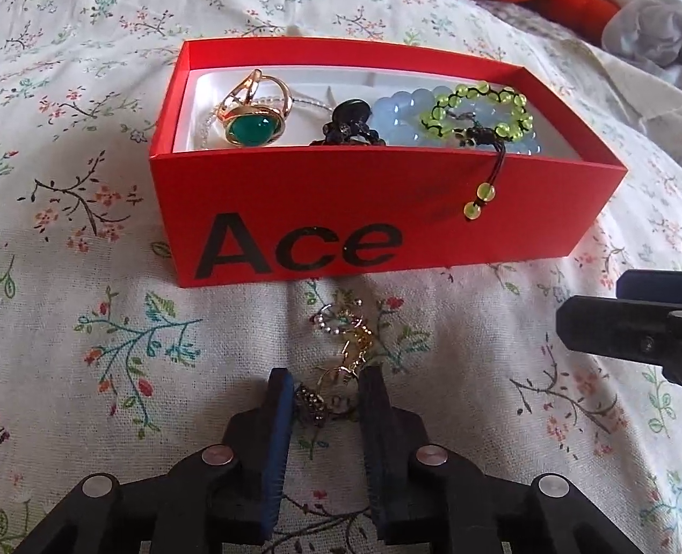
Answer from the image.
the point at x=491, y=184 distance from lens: 12cm.
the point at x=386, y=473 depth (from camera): 8cm.
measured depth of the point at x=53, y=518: 5cm.
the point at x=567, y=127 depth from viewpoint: 16cm.
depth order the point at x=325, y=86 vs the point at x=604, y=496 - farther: The point at x=325, y=86.
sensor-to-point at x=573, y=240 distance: 17cm.
